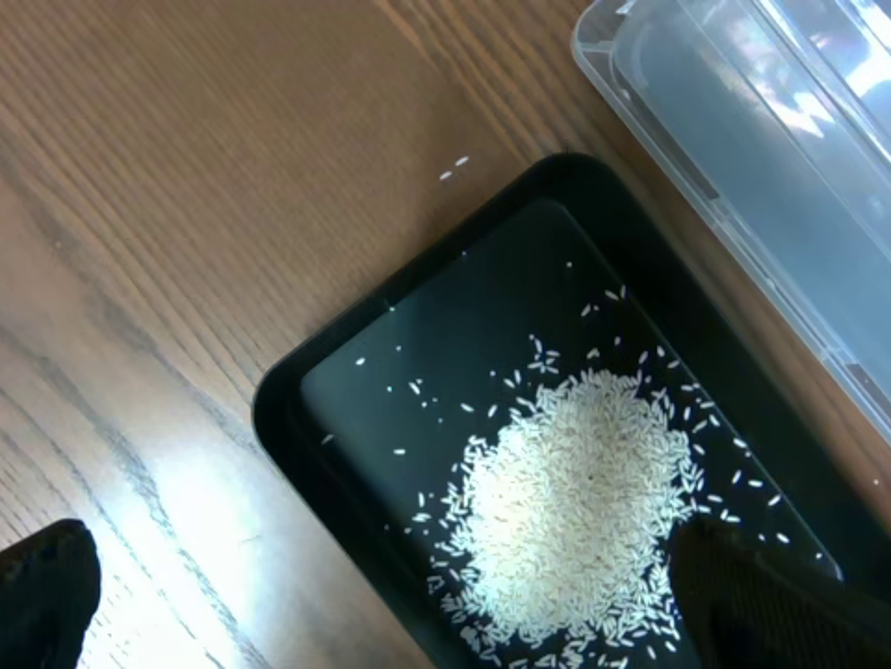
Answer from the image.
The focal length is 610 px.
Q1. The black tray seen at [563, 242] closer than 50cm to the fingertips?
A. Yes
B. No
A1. A

